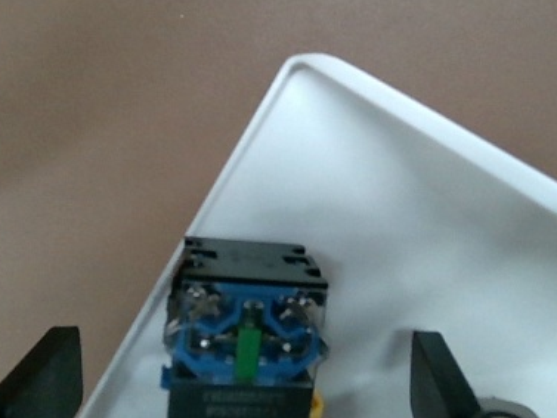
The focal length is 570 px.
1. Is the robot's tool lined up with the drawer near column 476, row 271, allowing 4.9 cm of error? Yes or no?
No.
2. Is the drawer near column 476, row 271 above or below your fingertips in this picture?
Above.
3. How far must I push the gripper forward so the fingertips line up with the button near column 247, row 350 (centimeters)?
0.6 cm.
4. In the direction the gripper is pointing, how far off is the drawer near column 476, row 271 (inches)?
1.4 in.
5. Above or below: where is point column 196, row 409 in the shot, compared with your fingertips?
Below.
